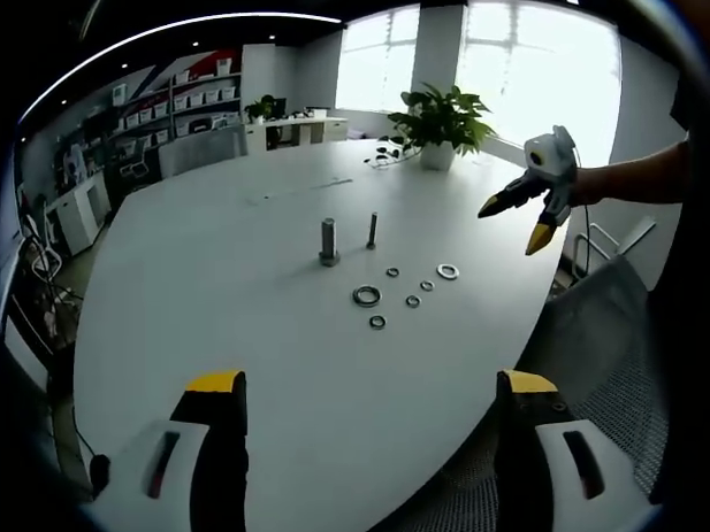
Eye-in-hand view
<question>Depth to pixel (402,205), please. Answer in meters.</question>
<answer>Around 0.543 meters</answer>
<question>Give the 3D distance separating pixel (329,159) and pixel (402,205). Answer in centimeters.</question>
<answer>Around 48.8 centimeters</answer>
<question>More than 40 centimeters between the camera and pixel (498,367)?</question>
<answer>Nope</answer>
